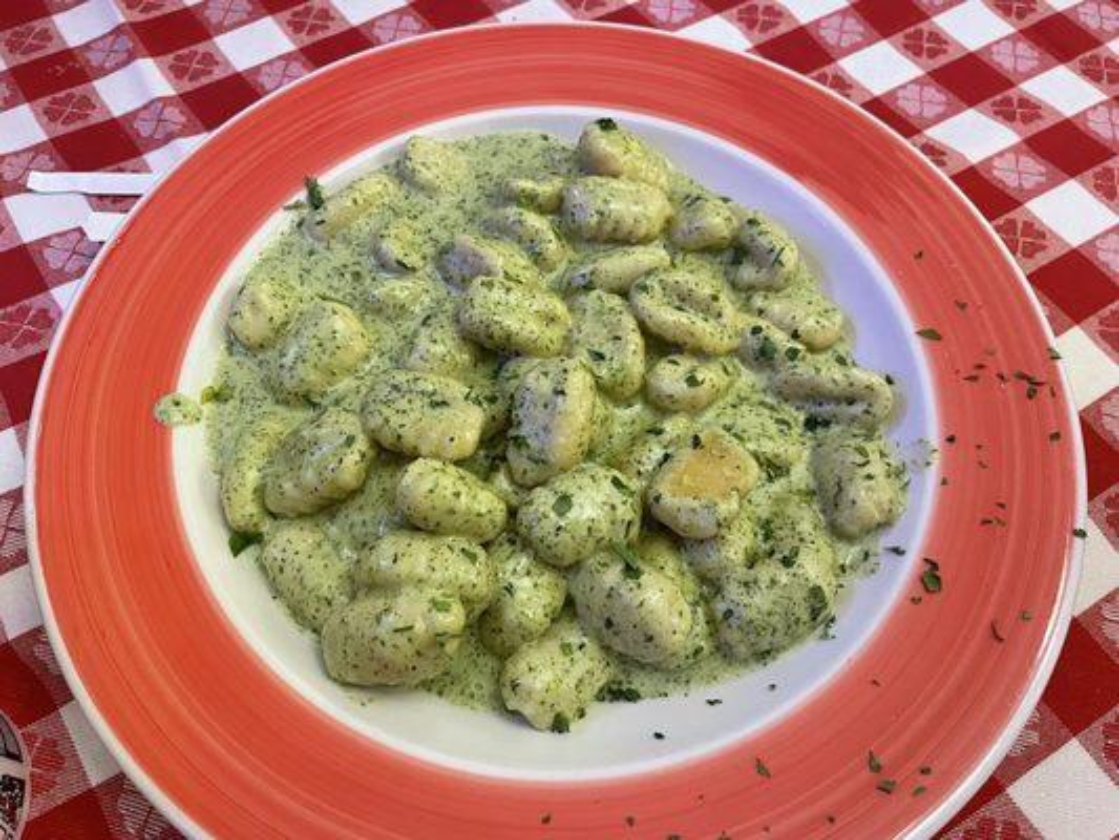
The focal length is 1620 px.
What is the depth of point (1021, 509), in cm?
43.5
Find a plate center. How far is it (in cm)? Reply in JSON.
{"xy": [601, 723], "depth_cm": 42.6}
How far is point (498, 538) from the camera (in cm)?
44.0
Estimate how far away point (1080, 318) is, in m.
0.526
